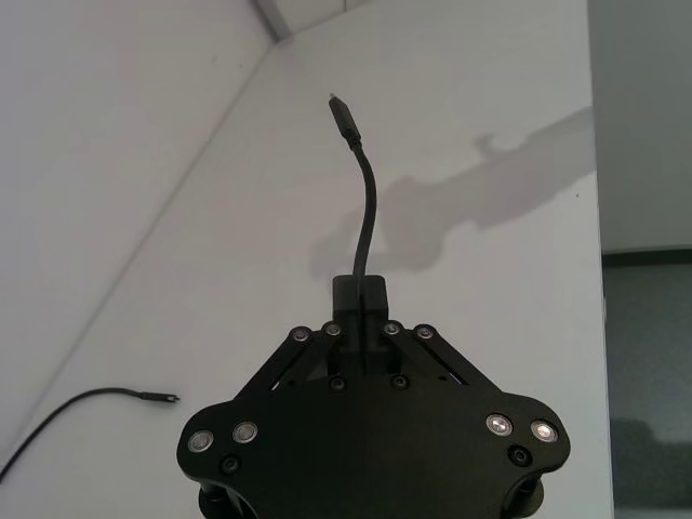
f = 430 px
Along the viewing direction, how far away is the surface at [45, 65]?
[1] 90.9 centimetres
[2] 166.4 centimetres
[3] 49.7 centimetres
[3] 49.7 centimetres
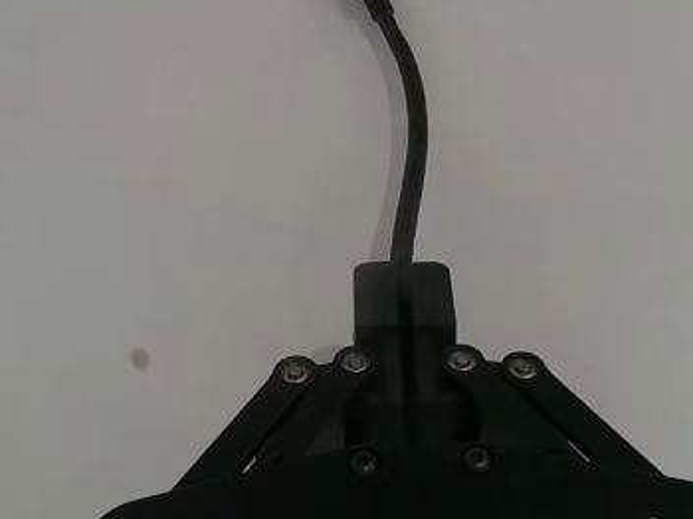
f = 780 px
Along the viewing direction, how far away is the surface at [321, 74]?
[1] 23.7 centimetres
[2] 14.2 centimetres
[1] 23.7 centimetres
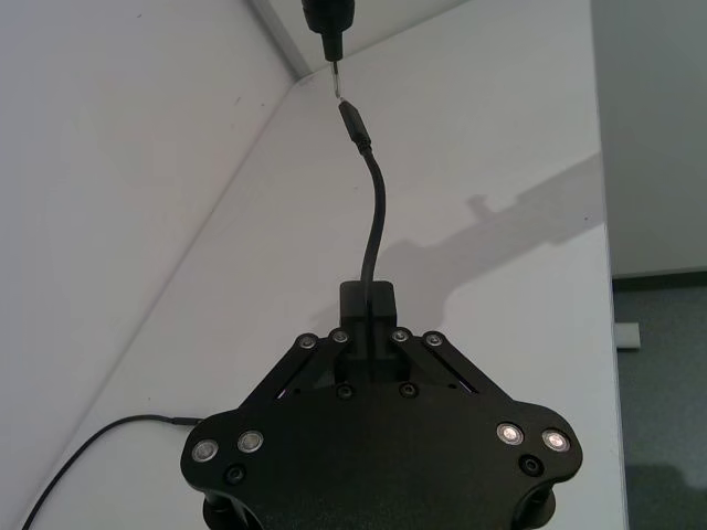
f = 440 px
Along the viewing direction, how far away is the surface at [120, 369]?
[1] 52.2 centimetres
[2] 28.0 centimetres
[1] 52.2 centimetres
